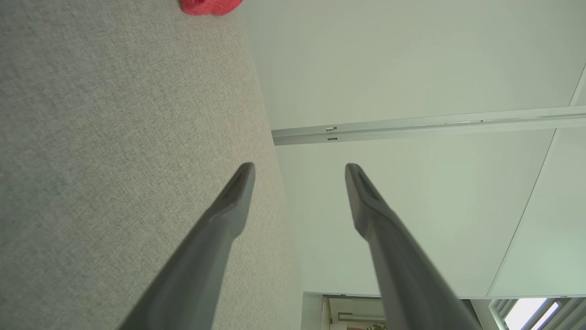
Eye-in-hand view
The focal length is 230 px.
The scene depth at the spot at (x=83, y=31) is 11.3 centimeters.
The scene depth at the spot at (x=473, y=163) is 70.6 centimeters.
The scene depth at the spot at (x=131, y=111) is 14.1 centimeters.
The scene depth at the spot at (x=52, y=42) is 9.9 centimeters.
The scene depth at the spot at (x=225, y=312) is 24.8 centimeters.
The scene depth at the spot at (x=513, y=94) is 60.4 centimeters.
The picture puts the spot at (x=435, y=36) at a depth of 57.0 centimeters.
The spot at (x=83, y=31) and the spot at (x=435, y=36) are 71.2 centimeters apart.
